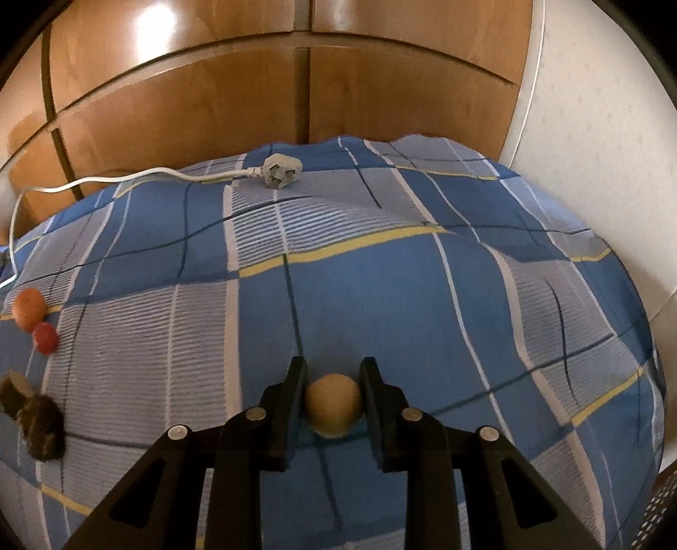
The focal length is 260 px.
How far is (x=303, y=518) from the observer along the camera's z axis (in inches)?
3.16

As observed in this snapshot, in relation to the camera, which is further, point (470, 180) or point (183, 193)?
point (470, 180)

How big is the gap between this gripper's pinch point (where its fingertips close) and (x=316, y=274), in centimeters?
6.0

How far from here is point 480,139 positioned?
1.172 ft

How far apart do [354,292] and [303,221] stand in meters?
0.059

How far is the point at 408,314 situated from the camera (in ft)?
0.485

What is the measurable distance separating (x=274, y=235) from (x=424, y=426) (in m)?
0.147

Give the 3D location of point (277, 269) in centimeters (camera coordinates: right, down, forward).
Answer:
(-3.6, -1.7, 16.6)

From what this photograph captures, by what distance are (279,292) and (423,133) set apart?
36.1cm

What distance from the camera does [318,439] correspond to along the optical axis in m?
0.105

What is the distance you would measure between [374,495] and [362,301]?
0.106 meters

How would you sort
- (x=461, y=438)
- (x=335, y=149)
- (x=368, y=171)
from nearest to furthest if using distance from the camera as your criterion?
1. (x=461, y=438)
2. (x=368, y=171)
3. (x=335, y=149)

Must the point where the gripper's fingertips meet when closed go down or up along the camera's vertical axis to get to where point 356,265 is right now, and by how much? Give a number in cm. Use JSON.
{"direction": "up", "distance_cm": 5.5}

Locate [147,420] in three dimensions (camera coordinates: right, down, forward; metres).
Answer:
(-0.098, 0.066, 0.100)

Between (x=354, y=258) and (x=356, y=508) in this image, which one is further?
(x=354, y=258)

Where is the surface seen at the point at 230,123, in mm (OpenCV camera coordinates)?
(-135, -227, 271)

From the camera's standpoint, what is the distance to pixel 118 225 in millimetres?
194

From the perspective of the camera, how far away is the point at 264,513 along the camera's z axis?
8.0cm

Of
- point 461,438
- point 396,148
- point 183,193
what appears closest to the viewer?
point 461,438

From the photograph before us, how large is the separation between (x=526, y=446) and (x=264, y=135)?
41.5cm

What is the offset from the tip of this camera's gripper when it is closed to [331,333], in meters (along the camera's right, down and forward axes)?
(-0.002, -0.016, 0.012)

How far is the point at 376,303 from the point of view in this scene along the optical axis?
0.497 ft

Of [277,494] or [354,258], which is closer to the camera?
[277,494]

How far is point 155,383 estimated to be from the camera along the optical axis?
0.114 metres

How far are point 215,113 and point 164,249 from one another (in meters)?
0.214

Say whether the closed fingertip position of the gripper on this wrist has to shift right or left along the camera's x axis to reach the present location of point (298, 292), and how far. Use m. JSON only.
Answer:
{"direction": "left", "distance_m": 0.022}

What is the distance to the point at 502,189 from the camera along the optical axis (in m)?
0.275
